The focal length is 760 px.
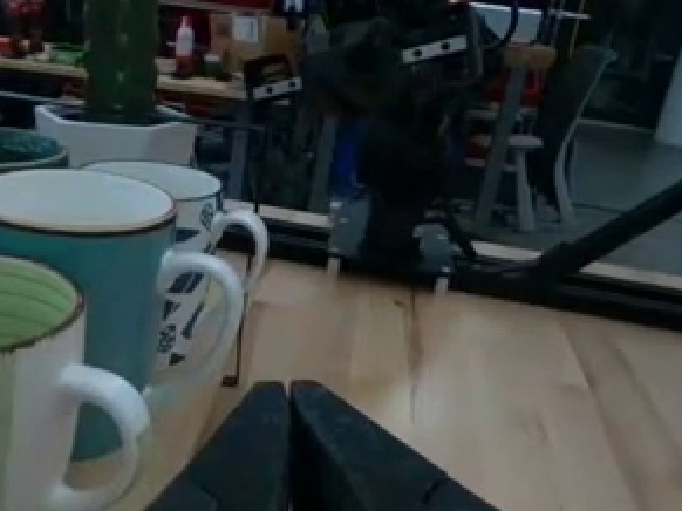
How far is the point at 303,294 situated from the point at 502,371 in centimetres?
19.1

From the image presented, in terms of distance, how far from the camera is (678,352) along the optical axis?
28.81 inches

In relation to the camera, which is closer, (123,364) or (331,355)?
(123,364)

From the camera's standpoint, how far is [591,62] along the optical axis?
9.839 feet

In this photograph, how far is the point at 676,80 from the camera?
5025 millimetres

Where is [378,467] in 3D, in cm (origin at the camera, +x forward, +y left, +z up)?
(7.8, -0.4, -2.2)

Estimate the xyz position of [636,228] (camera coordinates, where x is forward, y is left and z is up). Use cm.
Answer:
(78.5, -28.1, 2.4)

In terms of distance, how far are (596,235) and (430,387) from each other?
1.012 ft

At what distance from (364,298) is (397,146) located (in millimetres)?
145

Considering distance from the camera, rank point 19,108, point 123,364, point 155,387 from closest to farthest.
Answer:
point 123,364
point 155,387
point 19,108

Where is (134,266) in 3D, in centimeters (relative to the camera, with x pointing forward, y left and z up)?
(31.7, 8.9, -0.5)

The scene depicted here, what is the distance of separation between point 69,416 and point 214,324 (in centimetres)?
22.6

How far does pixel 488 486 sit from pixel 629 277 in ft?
1.504

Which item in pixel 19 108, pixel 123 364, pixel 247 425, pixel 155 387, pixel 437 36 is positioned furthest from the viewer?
pixel 19 108

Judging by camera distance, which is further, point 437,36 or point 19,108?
point 19,108

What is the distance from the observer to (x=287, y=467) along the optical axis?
8.2 cm

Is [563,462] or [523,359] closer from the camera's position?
[563,462]

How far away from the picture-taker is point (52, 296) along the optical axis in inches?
10.64

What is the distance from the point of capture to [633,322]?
2.585 feet

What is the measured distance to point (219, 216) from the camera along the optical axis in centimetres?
42.0

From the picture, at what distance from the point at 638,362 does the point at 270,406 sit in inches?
25.86

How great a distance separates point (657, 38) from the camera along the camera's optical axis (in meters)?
5.014

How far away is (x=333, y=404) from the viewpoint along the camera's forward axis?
0.321ft
